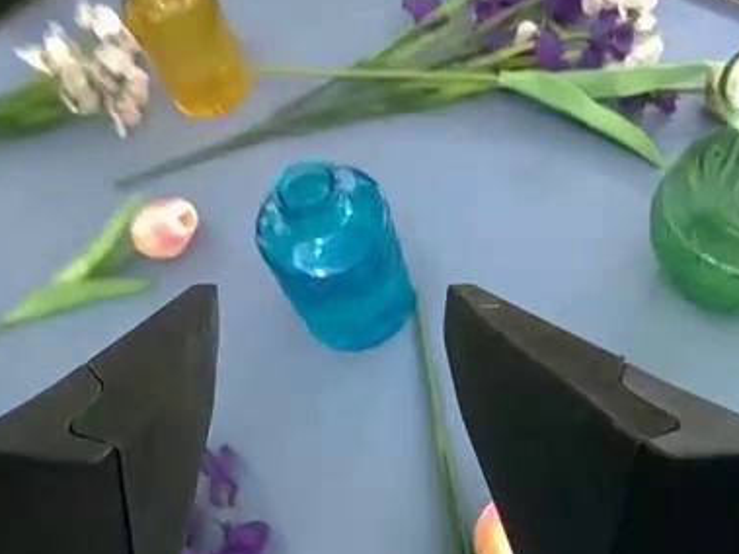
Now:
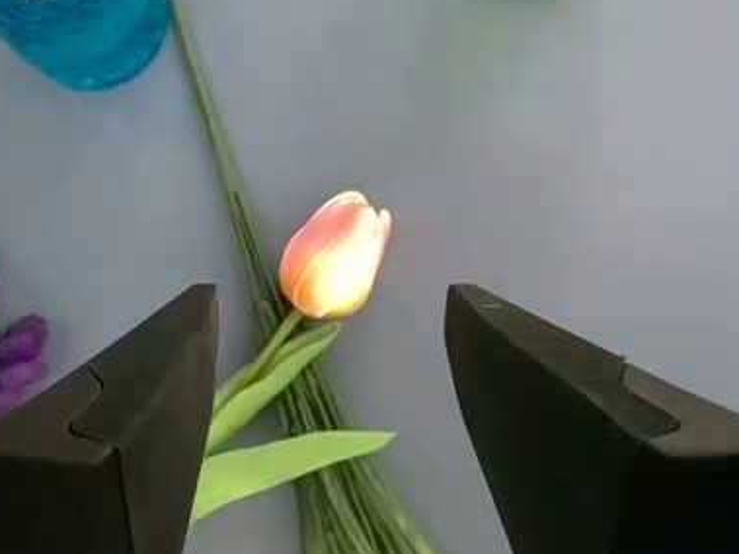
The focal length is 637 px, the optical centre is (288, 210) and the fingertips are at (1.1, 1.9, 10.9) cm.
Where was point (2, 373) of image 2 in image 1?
out of view
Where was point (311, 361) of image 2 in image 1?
out of view
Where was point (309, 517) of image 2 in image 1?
out of view
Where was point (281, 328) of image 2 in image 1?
out of view
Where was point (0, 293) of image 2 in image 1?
[240, 496]
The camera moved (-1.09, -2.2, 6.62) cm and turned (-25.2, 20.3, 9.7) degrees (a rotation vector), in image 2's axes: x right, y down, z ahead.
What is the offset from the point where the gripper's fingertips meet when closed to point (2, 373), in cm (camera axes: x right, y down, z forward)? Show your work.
In image 1: out of view, so can't triangulate
Depth by eye ≈ 22.7 cm
Right of the camera = (x − centre x) × depth ÷ focal length = (2 − 288) × 22.7 ÷ 637 = -10.2 cm
Down from the camera = (y − centre y) × depth ÷ focal length = (373 − 210) × 22.7 ÷ 637 = 5.8 cm
From the fingertips = (right, down, depth) − fingertips = (-10.2, 5.8, 22.7) − (1.1, 1.9, 10.9) = (-11.3, 3.9, 11.8) cm
If I closed now, would that point be between the fingertips? no
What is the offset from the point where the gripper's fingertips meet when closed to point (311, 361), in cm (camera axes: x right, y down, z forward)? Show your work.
In image 1: out of view, so can't triangulate
Depth by eye ≈ 23.7 cm
Right of the camera = (x − centre x) × depth ÷ focal length = (311 − 288) × 23.7 ÷ 637 = 0.9 cm
Down from the camera = (y − centre y) × depth ÷ focal length = (361 − 210) × 23.7 ÷ 637 = 5.6 cm
From the fingertips = (right, down, depth) − fingertips = (0.9, 5.6, 23.7) − (1.1, 1.9, 10.9) = (-0.2, 3.7, 12.8) cm
If I closed now, would that point be between the fingertips? no
